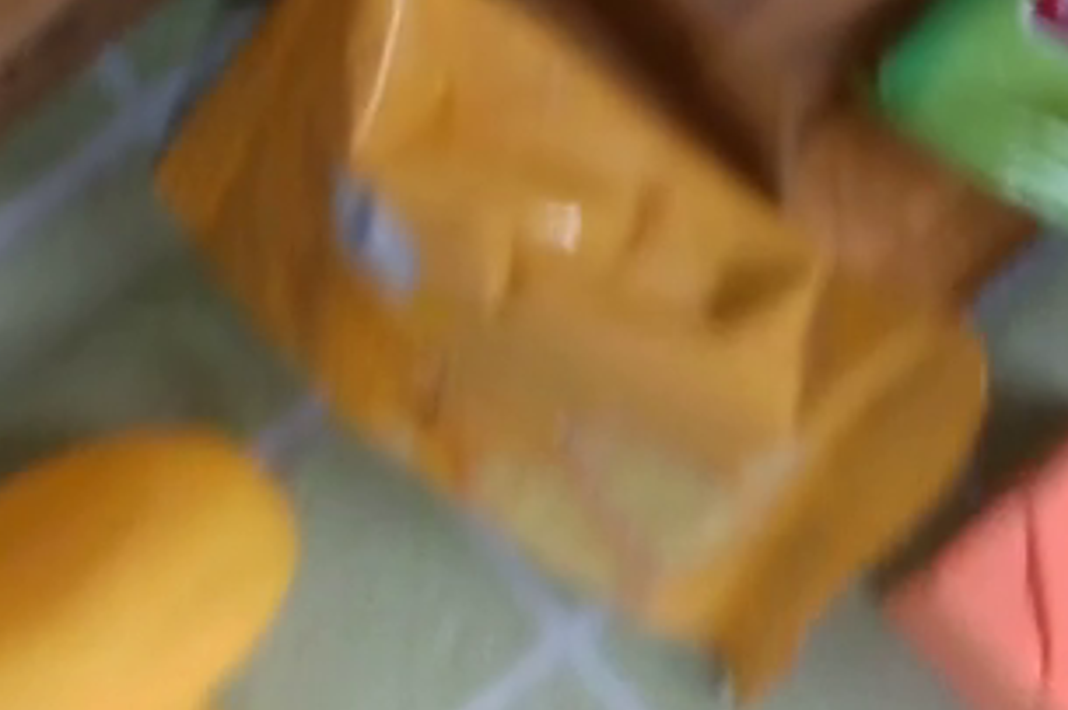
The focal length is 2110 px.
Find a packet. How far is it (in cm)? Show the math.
Position in the image: (519, 274)
Endpoints: (264, 27), (870, 563)
Span in the image = sqrt((870 - 264)**2 + (563 - 27)**2) = 809 px
Physical span ~ 8.2 cm
Depth = focal length * physical span / span in the image = 2110 * 8.2 / 809 = 21.4 cm
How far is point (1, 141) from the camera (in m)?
0.244
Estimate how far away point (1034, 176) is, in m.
0.204
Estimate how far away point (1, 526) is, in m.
0.218
